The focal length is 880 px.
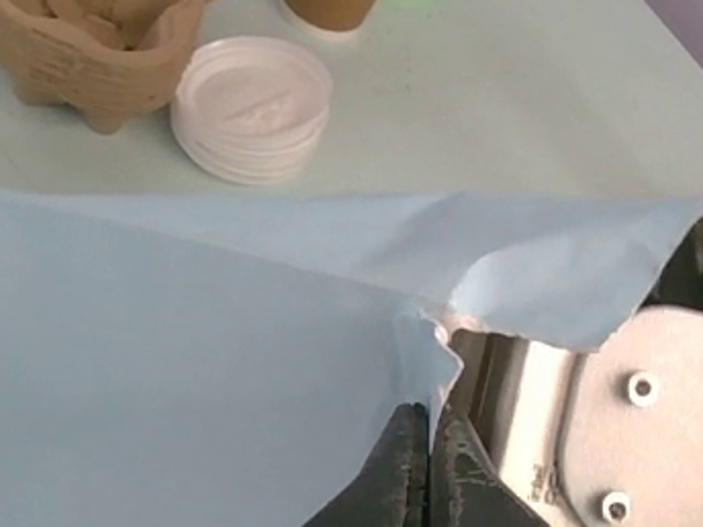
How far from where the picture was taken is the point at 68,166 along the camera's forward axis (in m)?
0.513

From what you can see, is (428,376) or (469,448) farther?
(428,376)

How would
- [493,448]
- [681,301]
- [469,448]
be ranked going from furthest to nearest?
[681,301]
[493,448]
[469,448]

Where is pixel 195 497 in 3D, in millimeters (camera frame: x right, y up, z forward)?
(-32, -49, 184)

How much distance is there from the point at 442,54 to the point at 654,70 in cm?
24.1

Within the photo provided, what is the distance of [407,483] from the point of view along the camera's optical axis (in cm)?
10.4

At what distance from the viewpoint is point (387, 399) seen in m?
0.154

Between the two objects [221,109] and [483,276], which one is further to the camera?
[221,109]

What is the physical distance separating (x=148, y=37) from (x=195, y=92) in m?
0.052

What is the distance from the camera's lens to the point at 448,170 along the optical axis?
626 mm

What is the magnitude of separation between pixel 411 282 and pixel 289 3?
1.781 ft

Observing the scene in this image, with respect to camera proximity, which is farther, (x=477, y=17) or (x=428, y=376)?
(x=477, y=17)

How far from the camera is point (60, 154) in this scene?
517 mm

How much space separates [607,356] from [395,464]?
4.7cm

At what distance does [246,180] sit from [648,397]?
42.5 cm

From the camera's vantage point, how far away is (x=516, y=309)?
143 millimetres

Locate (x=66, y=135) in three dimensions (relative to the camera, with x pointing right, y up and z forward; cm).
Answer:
(-16.1, 7.2, 52.7)

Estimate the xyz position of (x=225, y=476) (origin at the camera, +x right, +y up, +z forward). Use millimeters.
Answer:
(-25, -44, 180)

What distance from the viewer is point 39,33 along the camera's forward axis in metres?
0.463

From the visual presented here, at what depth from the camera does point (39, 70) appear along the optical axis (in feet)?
1.575

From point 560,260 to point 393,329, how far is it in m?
0.032

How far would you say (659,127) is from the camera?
30.12 inches

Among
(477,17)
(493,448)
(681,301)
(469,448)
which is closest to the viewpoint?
(469,448)
